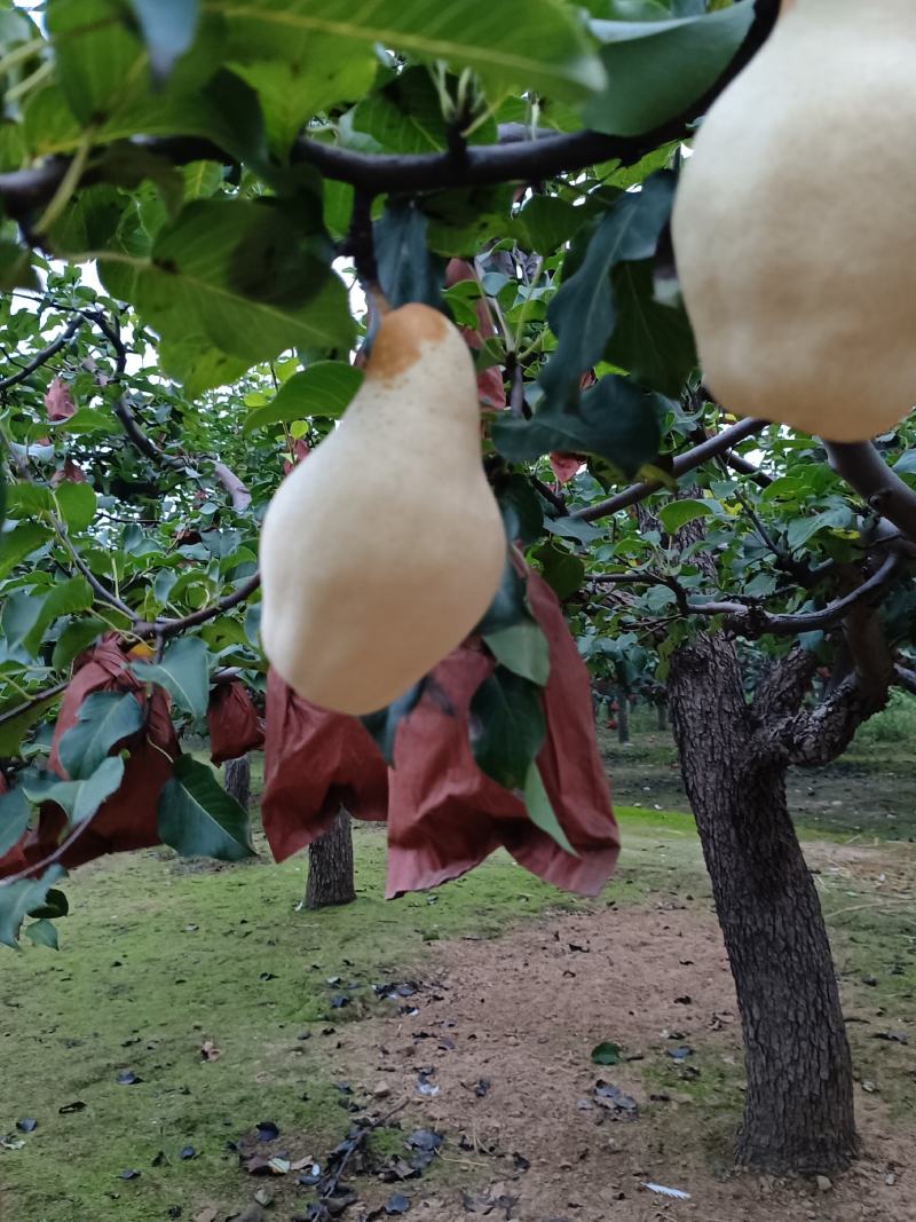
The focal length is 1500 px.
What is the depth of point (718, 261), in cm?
43.1
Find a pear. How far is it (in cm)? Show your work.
Pixel: (385, 528)
Edges: (333, 708), (443, 315)
Apparent size = sqrt((443 - 333)^2 + (708 - 315)^2) = 408 px
True size: about 12.3 cm
Distance from the camera = focal length * true size / apparent size = 1500 * 12.3 / 408 = 45.2 cm
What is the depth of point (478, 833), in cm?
63.9
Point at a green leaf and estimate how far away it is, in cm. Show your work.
Pixel: (237, 283)
Edges: (103, 266), (347, 307)
Apparent size = sqrt((347 - 103)^2 + (307 - 266)^2) = 247 px
True size: about 8.2 cm
Distance from the camera = focal length * true size / apparent size = 1500 * 8.2 / 247 = 49.8 cm
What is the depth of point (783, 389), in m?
0.433
